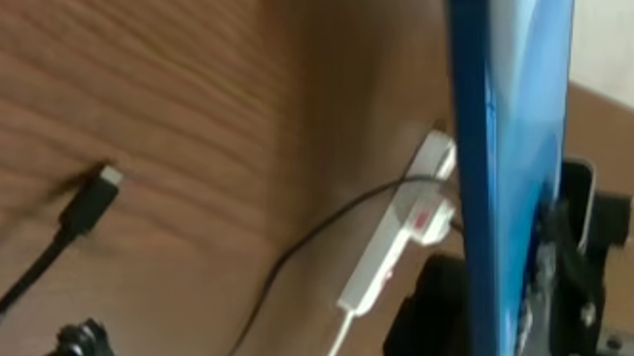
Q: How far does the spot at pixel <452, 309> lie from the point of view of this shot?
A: 23.3 cm
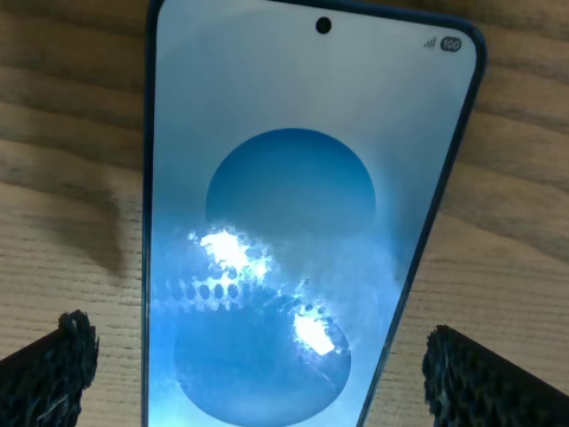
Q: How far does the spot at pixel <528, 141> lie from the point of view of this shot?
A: 10.7 cm
